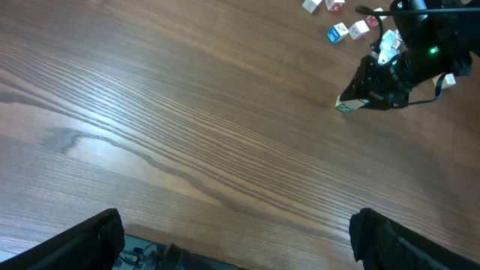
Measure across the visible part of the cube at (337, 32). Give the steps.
True size ≈ 4.4 cm
Edges: (328, 37), (346, 28)
Apparent size = sqrt((346 - 328)^2 + (37 - 28)^2) = 20 px
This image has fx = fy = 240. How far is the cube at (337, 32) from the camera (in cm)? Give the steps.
Distance = focal length * true size / apparent size = 240 * 4.4 / 20 = 52.8 cm
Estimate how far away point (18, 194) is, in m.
0.35
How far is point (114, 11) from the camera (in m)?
0.46
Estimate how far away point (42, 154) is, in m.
0.37
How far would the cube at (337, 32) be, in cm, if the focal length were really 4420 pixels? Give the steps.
Distance = focal length * true size / apparent size = 4420 * 4.4 / 20 = 972.4 cm
